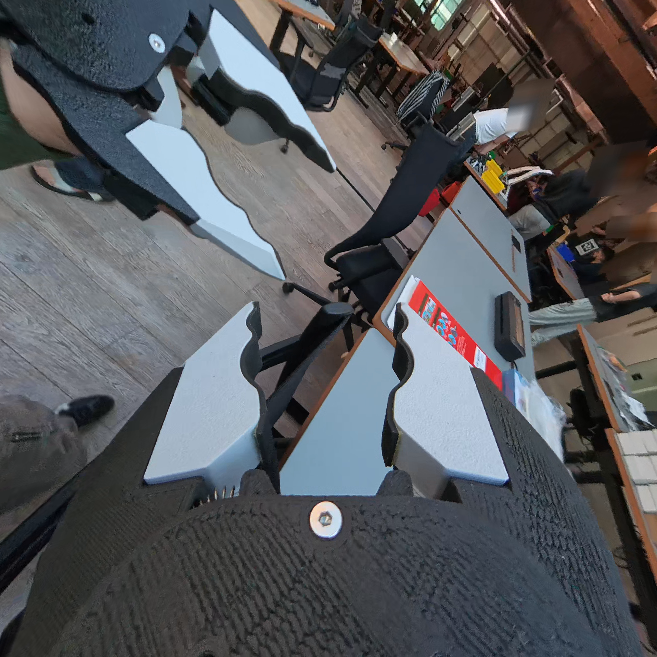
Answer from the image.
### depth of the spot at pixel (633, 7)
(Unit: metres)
4.49

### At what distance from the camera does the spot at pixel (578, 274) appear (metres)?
4.62

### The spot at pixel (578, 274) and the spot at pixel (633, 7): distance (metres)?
4.41

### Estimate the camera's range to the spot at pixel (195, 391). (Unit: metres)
0.08

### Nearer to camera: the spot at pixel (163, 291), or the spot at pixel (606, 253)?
spot at pixel (163, 291)

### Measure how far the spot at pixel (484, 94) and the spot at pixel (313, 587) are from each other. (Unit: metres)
6.73

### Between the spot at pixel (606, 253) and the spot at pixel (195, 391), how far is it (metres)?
6.75

